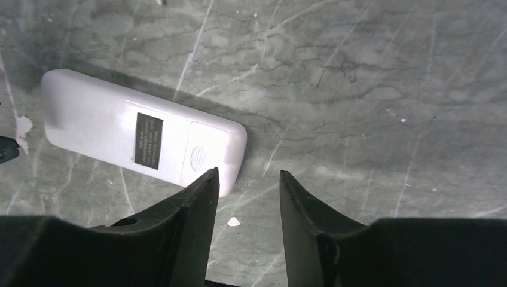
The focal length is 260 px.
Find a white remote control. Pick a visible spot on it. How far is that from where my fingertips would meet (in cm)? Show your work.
Where the fingertips would meet: pixel (248, 175), depth ~ 14.9 cm
White remote control: pixel (144, 134), depth ~ 16.4 cm
Forward = object depth - fingertip depth = 16.4 - 14.9 = 1.5 cm
Right of the fingertips ~ -6.6 cm
Down from the fingertips ~ -2.4 cm
Straight-line distance = sqrt(forward**2 + right**2 + down**2) = sqrt(1.5**2 + (-6.6)**2 + (-2.4)**2) = 7.2 cm
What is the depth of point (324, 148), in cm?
17.2
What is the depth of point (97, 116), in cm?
16.3
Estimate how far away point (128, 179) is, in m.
0.20
